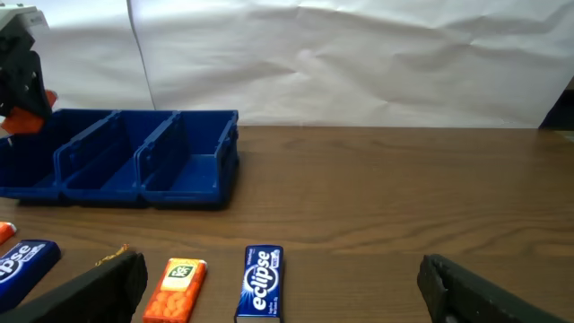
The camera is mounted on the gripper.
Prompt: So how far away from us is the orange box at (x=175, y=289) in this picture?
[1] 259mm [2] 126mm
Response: 1

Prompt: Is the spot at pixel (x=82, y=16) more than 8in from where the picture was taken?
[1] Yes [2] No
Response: 1

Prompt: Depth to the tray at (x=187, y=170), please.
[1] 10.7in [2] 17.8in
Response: 2

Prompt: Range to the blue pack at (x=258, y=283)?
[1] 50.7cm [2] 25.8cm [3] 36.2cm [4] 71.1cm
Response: 2

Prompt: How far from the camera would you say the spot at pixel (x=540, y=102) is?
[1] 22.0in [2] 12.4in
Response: 1

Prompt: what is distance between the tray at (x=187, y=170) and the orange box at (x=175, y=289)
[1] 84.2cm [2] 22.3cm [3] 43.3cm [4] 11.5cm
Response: 2

